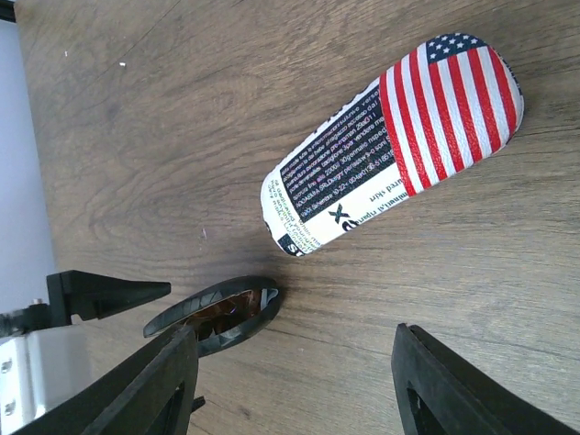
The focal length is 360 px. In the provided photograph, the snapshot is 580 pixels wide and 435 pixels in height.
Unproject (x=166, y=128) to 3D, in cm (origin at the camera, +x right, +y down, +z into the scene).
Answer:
(-12.7, -9.2, 36.8)

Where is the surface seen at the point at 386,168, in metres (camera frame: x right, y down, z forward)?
(0.047, -0.024, 0.174)

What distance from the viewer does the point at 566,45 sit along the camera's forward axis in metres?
0.153

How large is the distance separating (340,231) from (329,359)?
113 millimetres

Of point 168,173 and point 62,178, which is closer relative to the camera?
point 168,173

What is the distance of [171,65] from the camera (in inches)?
13.76

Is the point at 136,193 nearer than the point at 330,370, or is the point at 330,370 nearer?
the point at 330,370

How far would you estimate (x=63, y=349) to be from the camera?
0.598ft

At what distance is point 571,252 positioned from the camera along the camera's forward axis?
161 millimetres

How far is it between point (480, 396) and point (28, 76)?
2.739ft

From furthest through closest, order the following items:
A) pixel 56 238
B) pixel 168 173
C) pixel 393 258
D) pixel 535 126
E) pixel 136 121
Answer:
1. pixel 56 238
2. pixel 136 121
3. pixel 168 173
4. pixel 393 258
5. pixel 535 126

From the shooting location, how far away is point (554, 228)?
0.163 m

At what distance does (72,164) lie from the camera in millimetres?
558

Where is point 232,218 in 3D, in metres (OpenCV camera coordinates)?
(-0.050, 0.001, 0.315)

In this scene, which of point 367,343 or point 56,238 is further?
point 56,238

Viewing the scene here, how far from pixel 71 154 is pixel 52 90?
120 millimetres

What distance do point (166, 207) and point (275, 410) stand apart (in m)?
0.229

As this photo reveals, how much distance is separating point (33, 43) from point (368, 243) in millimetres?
703

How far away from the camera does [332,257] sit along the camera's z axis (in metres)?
0.250

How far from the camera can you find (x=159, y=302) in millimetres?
424

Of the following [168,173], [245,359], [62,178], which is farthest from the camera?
[62,178]

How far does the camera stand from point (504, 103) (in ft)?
0.479

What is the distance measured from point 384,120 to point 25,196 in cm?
77.3
